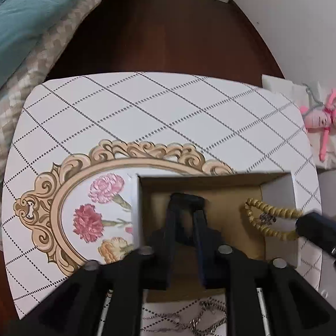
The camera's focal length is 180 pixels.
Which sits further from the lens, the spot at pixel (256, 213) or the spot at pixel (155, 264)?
the spot at pixel (256, 213)
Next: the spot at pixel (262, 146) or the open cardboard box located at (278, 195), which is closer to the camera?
the open cardboard box located at (278, 195)
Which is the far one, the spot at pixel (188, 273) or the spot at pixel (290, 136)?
the spot at pixel (290, 136)
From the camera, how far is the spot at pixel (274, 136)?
268 millimetres
